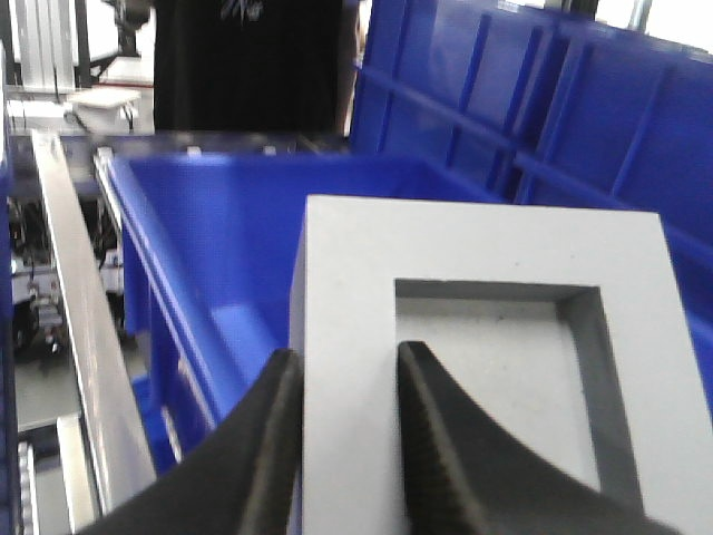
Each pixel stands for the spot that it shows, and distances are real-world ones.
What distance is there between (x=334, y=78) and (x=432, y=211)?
3.141ft

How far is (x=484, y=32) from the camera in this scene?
75.9cm

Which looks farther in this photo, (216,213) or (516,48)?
(516,48)

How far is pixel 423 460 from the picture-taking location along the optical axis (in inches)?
3.66

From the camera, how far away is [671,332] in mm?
129

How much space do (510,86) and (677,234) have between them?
0.960ft

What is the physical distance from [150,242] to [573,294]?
298 millimetres

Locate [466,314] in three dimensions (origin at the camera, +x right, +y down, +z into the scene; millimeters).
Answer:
(30, 18, 136)

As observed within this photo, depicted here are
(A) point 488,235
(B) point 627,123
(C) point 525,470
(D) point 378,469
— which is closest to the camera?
(C) point 525,470

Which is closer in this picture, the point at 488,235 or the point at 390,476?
the point at 390,476

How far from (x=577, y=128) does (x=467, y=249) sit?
1.945 feet

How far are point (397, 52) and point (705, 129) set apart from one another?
0.521 metres

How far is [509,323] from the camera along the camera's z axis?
0.137m

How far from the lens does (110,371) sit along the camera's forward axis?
1.298 ft

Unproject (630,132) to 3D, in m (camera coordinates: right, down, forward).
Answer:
(0.307, -0.120, 0.594)

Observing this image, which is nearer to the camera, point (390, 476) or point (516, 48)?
point (390, 476)

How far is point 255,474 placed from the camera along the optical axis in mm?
71

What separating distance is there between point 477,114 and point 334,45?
350mm

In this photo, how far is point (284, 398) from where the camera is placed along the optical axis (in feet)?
0.306

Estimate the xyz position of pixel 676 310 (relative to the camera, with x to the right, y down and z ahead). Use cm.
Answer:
(7.9, 1.6, 13.2)

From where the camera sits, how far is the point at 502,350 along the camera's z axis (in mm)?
134

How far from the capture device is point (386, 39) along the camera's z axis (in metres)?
0.959

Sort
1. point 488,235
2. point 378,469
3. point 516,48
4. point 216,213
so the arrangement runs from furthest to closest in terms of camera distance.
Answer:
point 516,48
point 216,213
point 488,235
point 378,469
